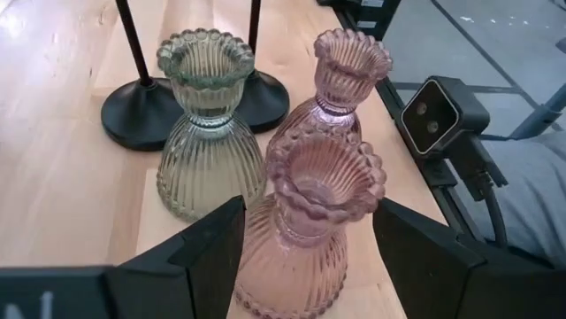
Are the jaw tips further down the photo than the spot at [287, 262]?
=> no
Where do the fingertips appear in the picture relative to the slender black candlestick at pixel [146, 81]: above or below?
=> below
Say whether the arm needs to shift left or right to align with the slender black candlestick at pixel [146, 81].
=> left
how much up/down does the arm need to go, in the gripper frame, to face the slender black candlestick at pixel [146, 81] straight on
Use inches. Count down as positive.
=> -1.6
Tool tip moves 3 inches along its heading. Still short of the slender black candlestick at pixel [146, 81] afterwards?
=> yes
